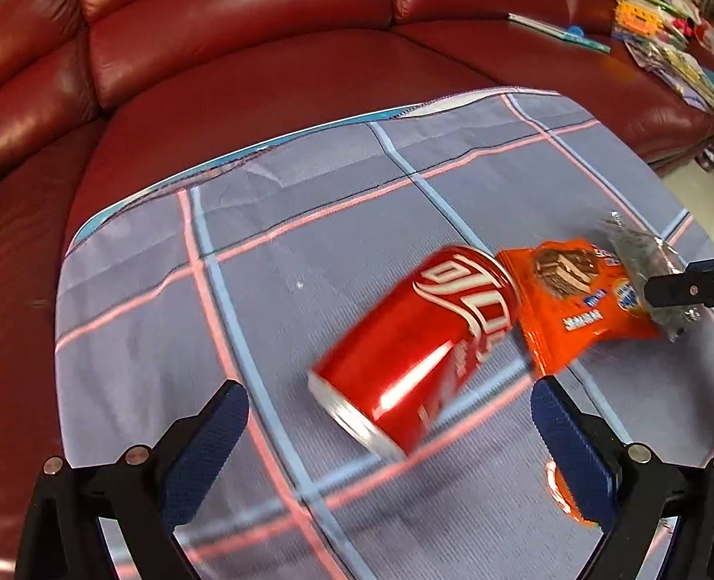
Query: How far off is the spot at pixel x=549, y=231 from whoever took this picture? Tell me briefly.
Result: 22.6 cm or so.
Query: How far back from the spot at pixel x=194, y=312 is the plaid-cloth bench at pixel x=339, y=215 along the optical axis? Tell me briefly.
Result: Estimated 3.5 cm.
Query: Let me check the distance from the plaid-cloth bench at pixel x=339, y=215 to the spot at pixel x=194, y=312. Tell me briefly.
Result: That's roughly 11.6 cm.
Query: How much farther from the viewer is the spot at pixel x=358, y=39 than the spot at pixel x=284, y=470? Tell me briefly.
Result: Depth difference is 43.0 cm.
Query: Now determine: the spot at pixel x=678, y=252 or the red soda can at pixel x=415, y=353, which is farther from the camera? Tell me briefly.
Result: The spot at pixel x=678, y=252.
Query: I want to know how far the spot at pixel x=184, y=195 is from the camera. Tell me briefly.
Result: The spot at pixel x=184, y=195 sits about 24.7 cm away.
